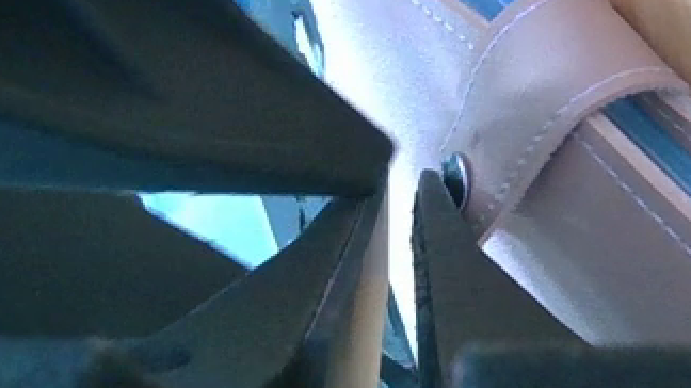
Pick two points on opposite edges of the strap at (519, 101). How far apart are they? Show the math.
Real size ≈ 3.5 cm
Edges: (443, 157), (627, 25)
Size in the image = sqrt((627 - 443)^2 + (157 - 25)^2) = 226 px
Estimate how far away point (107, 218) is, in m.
0.145
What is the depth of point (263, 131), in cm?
11.7
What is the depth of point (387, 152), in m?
0.133
